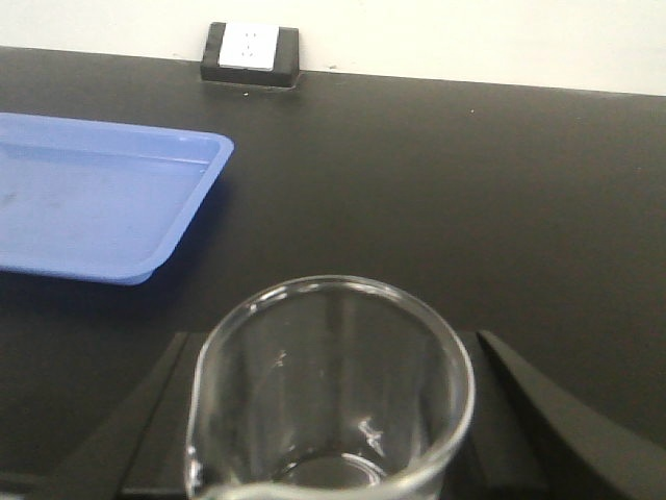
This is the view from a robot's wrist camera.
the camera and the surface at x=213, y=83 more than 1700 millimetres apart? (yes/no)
No.
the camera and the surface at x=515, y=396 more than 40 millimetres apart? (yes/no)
Yes.
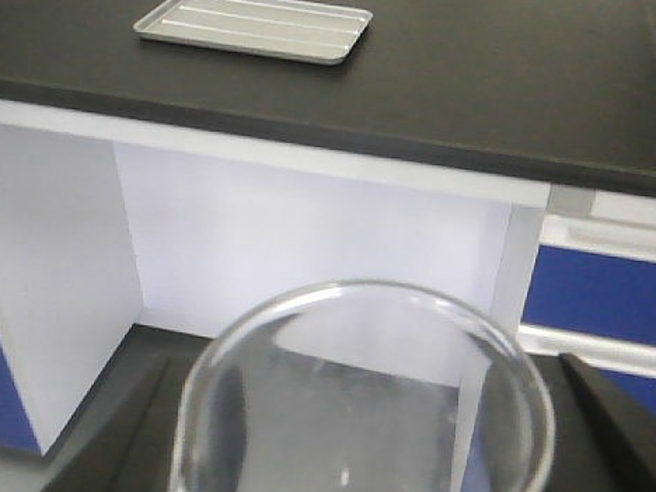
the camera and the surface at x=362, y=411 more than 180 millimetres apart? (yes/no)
No.
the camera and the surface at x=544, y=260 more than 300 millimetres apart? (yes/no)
Yes.
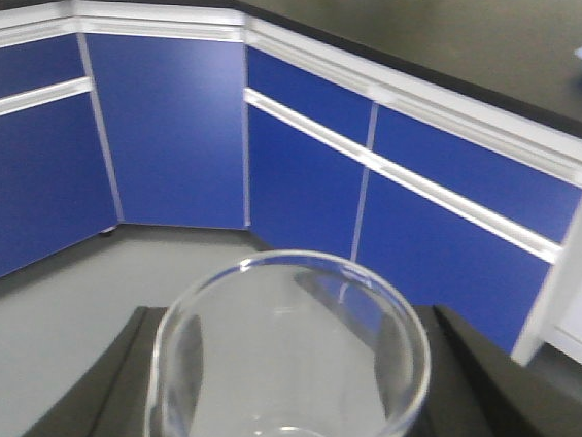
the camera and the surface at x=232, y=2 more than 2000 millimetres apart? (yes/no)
No.
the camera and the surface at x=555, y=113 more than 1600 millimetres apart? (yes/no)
No.
